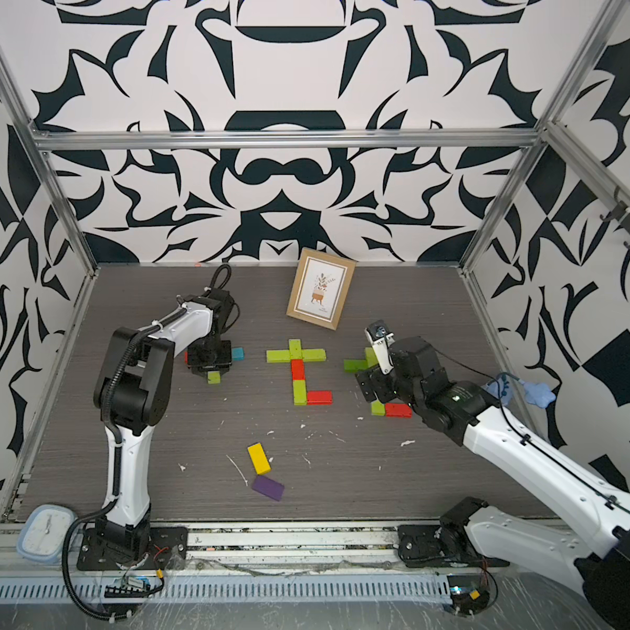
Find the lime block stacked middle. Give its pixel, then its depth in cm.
(296, 350), 102.5 cm
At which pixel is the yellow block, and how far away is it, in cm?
(258, 456), 85.7 cm
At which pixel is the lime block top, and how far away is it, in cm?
(272, 356), 101.1 cm
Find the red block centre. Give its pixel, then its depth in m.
(297, 367), 0.997 m
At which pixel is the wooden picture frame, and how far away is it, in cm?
(321, 284), 105.5 cm
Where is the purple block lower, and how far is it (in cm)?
(265, 485), 83.6 cm
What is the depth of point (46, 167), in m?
0.984
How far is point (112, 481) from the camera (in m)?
0.613
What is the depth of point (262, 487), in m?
0.832
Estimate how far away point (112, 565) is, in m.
0.733
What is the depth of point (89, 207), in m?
1.114
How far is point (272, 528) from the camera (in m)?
0.791
